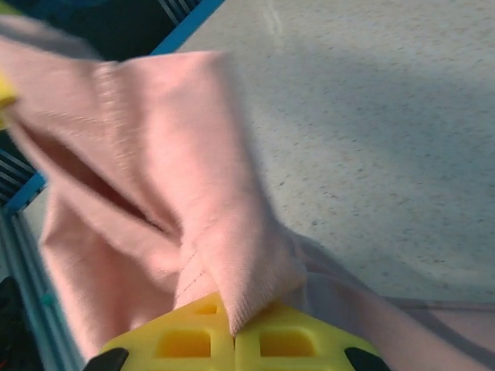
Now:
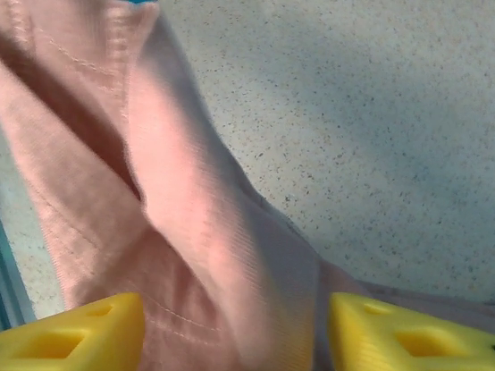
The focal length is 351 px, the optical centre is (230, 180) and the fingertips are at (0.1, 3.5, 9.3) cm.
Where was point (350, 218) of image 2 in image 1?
[382, 232]
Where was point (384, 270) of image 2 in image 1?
[428, 282]
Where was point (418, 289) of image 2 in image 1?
[470, 297]
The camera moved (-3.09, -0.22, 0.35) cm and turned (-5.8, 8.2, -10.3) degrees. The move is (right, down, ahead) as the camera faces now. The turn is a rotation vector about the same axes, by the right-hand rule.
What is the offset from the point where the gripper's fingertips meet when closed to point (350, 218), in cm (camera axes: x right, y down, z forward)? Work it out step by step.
In image 1: (382, 232)
Lens distortion: small
Without the rotation = (382, 232) rotated by (5.8, -8.2, 10.3) degrees = (316, 215)
Shift in x = 316 - 350 = -34 px
Pixels from centre = 316 - 230 = 86 px
Depth = (focal length × move right - pixels from centre × move ahead) / shift = (351 × (-3.09) - 86 × 0.35) / (-34) = (-1084.59 - 30.1) / (-34) = -1114.69 / (-34) = 32.8 cm
Right of the camera ≈ 11.4 cm
Down from the camera ≈ 3.5 cm
From the fingertips = (right, down, depth) - fingertips = (11.4, 3.5, 32.8) - (0.1, 3.5, 9.3) = (11.3, 0.0, 23.5) cm
Is that point where the fingertips would close? no
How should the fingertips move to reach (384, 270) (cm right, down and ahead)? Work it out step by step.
In image 1: (428, 282)
Lens distortion: small
Without the rotation = (428, 282) rotated by (5.8, -8.2, 10.3) degrees = (346, 266)
Shift in x = 346 - 384 = -38 px
Pixels from centre = 346 - 230 = 116 px
Depth = (focal length × move right - pixels from centre × move ahead) / shift = (351 × (-3.09) - 116 × 0.35) / (-38) = (-1084.59 - 40.6) / (-38) = -1125.19 / (-38) = 29.6 cm
Right of the camera ≈ 13.1 cm
Down from the camera ≈ 7.6 cm
From the fingertips = (right, down, depth) - fingertips = (13.1, 7.6, 29.6) - (0.1, 3.5, 9.3) = (13.0, 4.1, 20.3) cm
Is that point where the fingertips would close? no
